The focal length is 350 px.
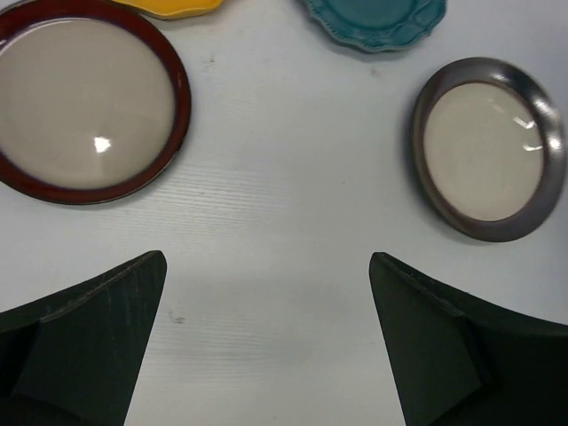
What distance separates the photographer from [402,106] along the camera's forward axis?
414 mm

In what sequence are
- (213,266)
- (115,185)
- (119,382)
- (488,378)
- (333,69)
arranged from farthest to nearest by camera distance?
(333,69), (213,266), (115,185), (119,382), (488,378)

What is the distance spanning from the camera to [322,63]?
0.40m

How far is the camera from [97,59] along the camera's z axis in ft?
1.11

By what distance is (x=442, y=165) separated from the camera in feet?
1.35

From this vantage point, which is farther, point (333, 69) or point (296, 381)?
point (333, 69)

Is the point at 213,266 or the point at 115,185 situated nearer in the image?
the point at 115,185

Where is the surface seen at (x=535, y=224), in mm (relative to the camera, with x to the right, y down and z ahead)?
(306, 6, 411)

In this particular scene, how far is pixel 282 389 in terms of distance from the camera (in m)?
0.36

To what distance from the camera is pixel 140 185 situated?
1.077ft

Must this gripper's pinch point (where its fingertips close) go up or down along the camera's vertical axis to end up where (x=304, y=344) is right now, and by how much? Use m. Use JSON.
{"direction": "down", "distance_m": 0.118}

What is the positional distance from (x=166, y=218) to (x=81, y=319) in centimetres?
27.2

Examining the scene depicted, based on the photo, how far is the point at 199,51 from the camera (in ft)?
1.21

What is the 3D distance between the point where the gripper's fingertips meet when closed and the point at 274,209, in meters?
0.23

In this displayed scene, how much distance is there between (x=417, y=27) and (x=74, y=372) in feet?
1.55

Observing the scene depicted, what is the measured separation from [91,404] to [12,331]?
3.8 centimetres

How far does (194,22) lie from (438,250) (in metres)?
0.38

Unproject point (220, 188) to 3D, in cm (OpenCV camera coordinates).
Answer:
(-6.3, -3.2, 36.3)

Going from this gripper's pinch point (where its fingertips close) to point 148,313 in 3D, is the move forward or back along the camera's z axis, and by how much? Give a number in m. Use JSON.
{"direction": "back", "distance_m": 0.018}

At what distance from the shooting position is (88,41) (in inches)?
13.23

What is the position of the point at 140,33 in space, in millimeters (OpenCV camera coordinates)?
(-140, -185, 342)

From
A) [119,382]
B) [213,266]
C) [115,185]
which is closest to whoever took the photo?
[119,382]

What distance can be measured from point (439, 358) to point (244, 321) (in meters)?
0.29

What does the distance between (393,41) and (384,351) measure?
0.36 metres

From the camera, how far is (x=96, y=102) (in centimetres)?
33.5

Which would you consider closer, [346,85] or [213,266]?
[213,266]

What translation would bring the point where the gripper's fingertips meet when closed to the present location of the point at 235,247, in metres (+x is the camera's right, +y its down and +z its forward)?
(-0.041, 0.013, 0.213)
